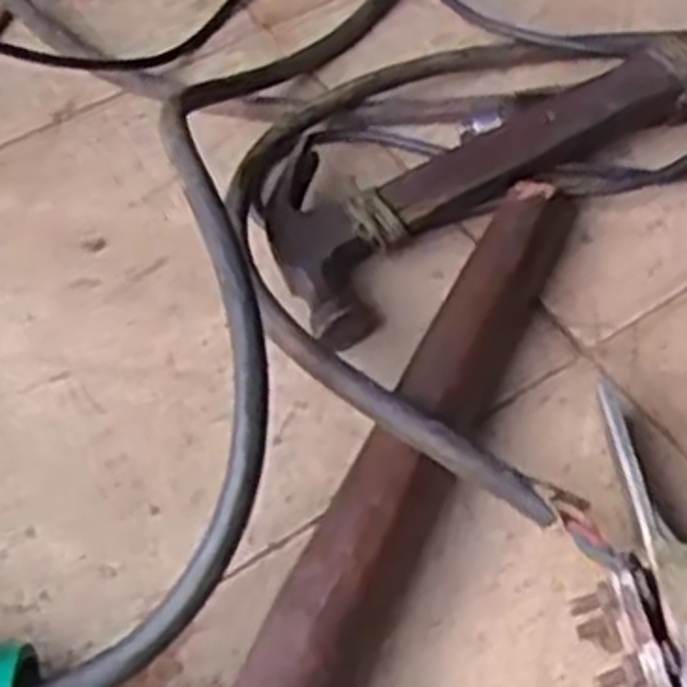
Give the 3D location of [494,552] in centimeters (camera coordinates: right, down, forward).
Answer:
(5.9, 8.0, 46.3)

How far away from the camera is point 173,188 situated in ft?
2.002

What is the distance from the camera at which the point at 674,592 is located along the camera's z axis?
0.409 m

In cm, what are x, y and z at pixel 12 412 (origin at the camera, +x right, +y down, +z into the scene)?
(-14.4, 2.8, 53.7)

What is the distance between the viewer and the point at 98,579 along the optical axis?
0.481m

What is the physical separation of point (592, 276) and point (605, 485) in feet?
0.353

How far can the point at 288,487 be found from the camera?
49.0cm

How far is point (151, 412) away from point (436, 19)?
0.965ft

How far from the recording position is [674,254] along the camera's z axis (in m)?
0.539

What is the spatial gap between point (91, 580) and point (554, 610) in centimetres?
17.9

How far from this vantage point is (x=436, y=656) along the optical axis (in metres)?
0.442

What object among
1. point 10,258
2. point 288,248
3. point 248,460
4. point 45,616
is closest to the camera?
point 248,460

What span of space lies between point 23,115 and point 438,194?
0.860ft

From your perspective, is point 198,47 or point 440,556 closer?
point 440,556

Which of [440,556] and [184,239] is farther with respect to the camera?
[184,239]

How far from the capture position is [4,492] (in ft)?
1.673

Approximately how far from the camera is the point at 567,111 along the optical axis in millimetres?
550

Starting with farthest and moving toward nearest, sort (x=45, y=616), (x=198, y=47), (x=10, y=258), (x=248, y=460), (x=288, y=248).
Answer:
1. (x=198, y=47)
2. (x=10, y=258)
3. (x=288, y=248)
4. (x=45, y=616)
5. (x=248, y=460)

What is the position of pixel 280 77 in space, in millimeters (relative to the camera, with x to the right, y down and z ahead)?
(-35, -148, 642)

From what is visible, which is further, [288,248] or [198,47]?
[198,47]

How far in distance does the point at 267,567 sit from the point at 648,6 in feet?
1.283

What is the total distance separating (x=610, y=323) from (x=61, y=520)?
0.245 metres

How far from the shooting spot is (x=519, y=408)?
1.641 ft
